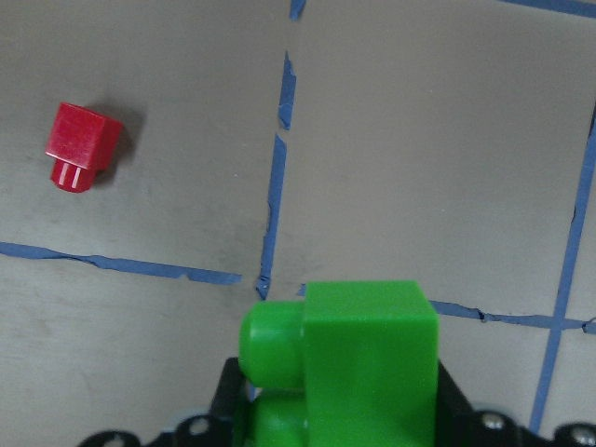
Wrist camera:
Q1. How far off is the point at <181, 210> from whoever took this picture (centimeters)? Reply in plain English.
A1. Seen from the camera, the point at <181, 210> lies at a depth of 33 cm.

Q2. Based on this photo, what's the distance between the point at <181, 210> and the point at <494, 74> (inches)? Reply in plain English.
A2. The 3D distance between the point at <181, 210> and the point at <494, 74> comes to 10 in.

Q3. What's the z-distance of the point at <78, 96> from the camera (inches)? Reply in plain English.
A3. In this image, the depth of the point at <78, 96> is roughly 12 in.

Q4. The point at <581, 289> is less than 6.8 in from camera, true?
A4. No.

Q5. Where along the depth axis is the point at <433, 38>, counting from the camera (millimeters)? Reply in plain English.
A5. The point at <433, 38> has a depth from the camera of 318 mm.

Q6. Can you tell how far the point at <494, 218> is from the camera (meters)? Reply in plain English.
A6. The estimated depth of the point at <494, 218> from the camera is 0.34 m.

